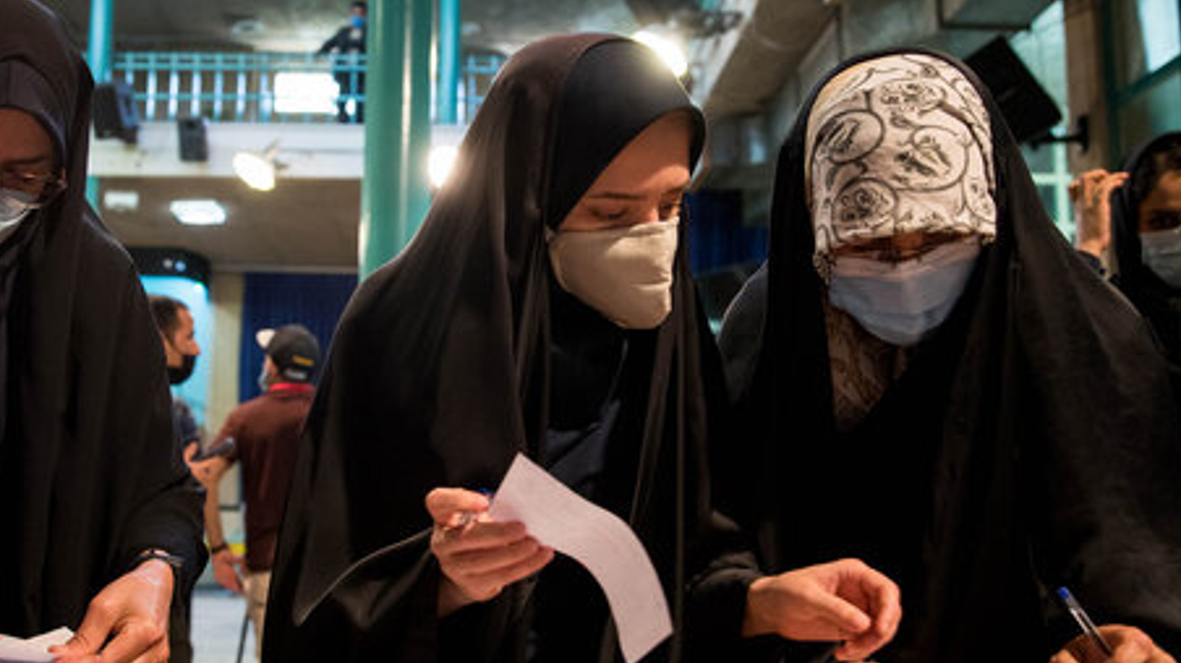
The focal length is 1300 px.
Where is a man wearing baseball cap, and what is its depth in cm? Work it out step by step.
Position in the image: (262, 460)
Edge pixels: (262, 646), (291, 324)
Size in the image = sqrt((291 - 262)^2 + (646 - 324)^2) = 323 px
Physical size ≈ 82.8 cm
Depth = focal length * physical size / size in the image = 1300 * 82.8 / 323 = 333.3 cm
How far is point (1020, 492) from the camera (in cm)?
115.0
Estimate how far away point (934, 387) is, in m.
1.161
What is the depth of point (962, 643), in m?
1.111
